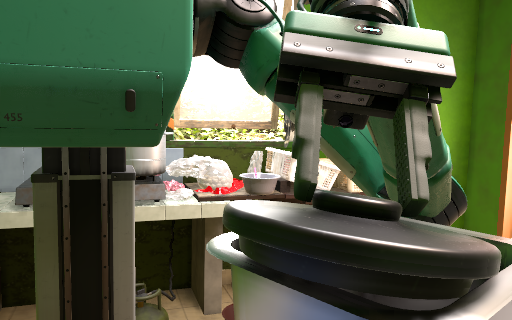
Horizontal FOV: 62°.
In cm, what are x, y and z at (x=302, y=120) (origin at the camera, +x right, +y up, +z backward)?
(2.8, 2.3, -25.3)

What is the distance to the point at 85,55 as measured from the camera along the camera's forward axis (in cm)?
57.2

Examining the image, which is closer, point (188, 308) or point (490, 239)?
point (490, 239)

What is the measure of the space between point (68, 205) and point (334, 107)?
24.85 inches

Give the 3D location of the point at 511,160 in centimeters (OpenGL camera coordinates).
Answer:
(180.5, -0.4, -301.6)

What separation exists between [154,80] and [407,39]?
1.329 feet

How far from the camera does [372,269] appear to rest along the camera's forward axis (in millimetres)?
170

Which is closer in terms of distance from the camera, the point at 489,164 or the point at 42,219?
the point at 42,219

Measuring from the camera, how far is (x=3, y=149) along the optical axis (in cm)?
230.7

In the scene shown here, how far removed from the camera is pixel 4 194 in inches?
89.25

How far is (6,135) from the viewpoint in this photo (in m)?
0.57

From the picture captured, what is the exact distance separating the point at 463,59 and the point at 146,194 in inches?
101.24

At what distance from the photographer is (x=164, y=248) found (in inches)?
104.29

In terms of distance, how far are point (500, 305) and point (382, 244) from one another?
0.06 meters

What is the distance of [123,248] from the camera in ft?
2.69

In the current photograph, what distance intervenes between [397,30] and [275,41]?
37.1 centimetres

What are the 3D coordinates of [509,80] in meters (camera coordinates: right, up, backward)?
(1.777, 0.557, -2.992)

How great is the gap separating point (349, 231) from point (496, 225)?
3.42 m

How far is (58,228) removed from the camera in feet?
2.55

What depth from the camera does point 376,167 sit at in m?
0.61

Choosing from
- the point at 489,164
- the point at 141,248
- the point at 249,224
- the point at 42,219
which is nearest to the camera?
the point at 249,224

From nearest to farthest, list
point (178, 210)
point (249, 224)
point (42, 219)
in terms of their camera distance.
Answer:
point (249, 224) → point (42, 219) → point (178, 210)

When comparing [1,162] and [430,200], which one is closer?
[430,200]
